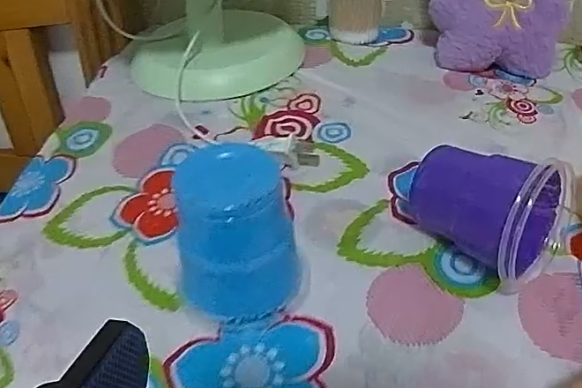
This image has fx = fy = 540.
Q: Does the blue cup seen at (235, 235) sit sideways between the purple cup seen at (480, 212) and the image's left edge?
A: yes
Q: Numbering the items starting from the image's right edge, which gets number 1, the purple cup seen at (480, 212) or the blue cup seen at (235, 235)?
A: the purple cup
